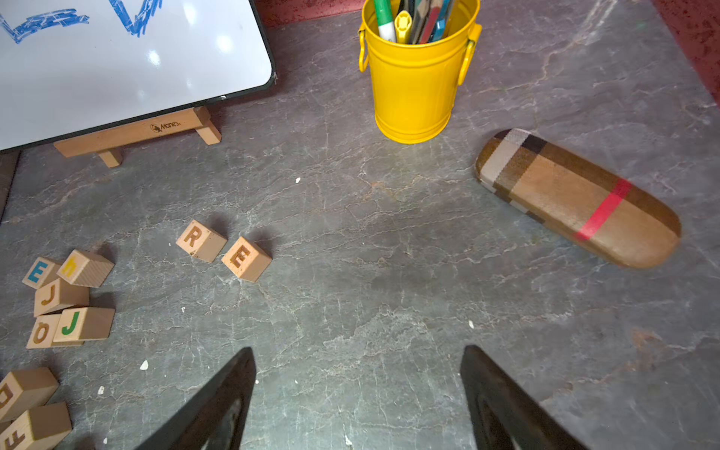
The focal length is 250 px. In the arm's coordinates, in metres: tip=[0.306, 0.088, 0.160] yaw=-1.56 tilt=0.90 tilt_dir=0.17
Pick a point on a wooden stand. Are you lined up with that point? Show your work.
Wooden stand: pixel (136, 134)
Where the gripper would land if lowered vertically: (388, 351)
Gap right in the image ≈ -0.291 m
Gap up in the image ≈ 0.219 m
Image right, in the arm's axes = (cos(yaw), sin(yaw)) = (cos(-1.56), sin(-1.56)) = (0.011, -1.000)
Image up, in the arm's axes = (-sin(yaw), cos(yaw)) = (1.000, 0.011)
Move = gap right * image right + gap up * image up = -0.291 * (0.011, -1.000) + 0.219 * (1.000, 0.011) = (0.216, 0.293) m
Target = tip + move = (0.306, 0.088) + (0.216, 0.293) = (0.522, 0.381) m
Length of the move = sqrt(0.216^2 + 0.293^2) = 0.364 m
Lined up (within 0.02 m)? 0.364 >= 0.02, so no
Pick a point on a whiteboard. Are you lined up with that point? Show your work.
Whiteboard: pixel (116, 70)
Where the gripper would land if lowered vertically: (388, 351)
Gap right in the image ≈ -0.283 m
Gap up in the image ≈ 0.263 m
Image right, in the arm's axes = (cos(yaw), sin(yaw)) = (cos(-1.56), sin(-1.56)) = (0.011, -1.000)
Image up, in the arm's axes = (-sin(yaw), cos(yaw)) = (1.000, 0.011)
Move = gap right * image right + gap up * image up = -0.283 * (0.011, -1.000) + 0.263 * (1.000, 0.011) = (0.260, 0.286) m
Target = tip + move = (0.306, 0.088) + (0.260, 0.286) = (0.566, 0.374) m
Length of the move = sqrt(0.260^2 + 0.286^2) = 0.387 m
Lined up (within 0.02 m)? 0.387 >= 0.02, so no
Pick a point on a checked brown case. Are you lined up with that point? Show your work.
Checked brown case: pixel (576, 199)
Where the gripper would land if lowered vertically: (388, 351)
Gap right in the image ≈ 0.166 m
Gap up in the image ≈ 0.111 m
Image right, in the arm's axes = (cos(yaw), sin(yaw)) = (cos(-1.56), sin(-1.56)) = (0.011, -1.000)
Image up, in the arm's axes = (-sin(yaw), cos(yaw)) = (1.000, 0.011)
Move = gap right * image right + gap up * image up = 0.166 * (0.011, -1.000) + 0.111 * (1.000, 0.011) = (0.113, -0.165) m
Target = tip + move = (0.306, 0.088) + (0.113, -0.165) = (0.419, -0.077) m
Length of the move = sqrt(0.113^2 + (-0.165)^2) = 0.200 m
Lined up (within 0.02 m)? 0.200 >= 0.02, so no
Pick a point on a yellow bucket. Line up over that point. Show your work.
Yellow bucket: pixel (413, 85)
Where the gripper would land if lowered vertically: (388, 351)
Gap right in the image ≈ 0.038 m
Gap up in the image ≈ 0.206 m
Image right, in the arm's axes = (cos(yaw), sin(yaw)) = (cos(-1.56), sin(-1.56)) = (0.011, -1.000)
Image up, in the arm's axes = (-sin(yaw), cos(yaw)) = (1.000, 0.011)
Move = gap right * image right + gap up * image up = 0.038 * (0.011, -1.000) + 0.206 * (1.000, 0.011) = (0.206, -0.036) m
Target = tip + move = (0.306, 0.088) + (0.206, -0.036) = (0.512, 0.052) m
Length of the move = sqrt(0.206^2 + (-0.036)^2) = 0.209 m
Already lined up (within 0.02 m)? 0.209 >= 0.02, so no
